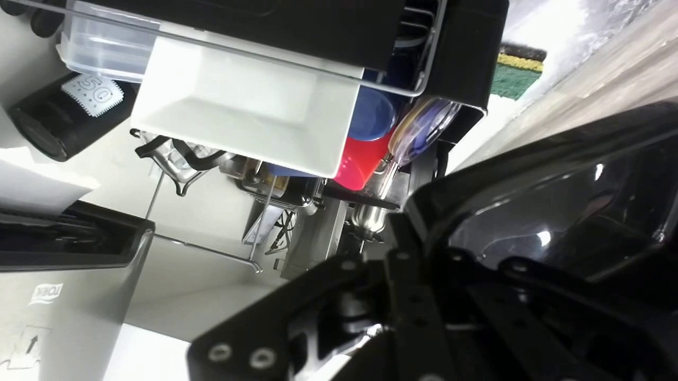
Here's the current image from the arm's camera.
physical length of the white dish at (248, 100):
18.1 centimetres
front-most of the box at (561, 211), the white dish at (248, 100):
the box
true width of the white dish at (248, 100):
8.4 centimetres
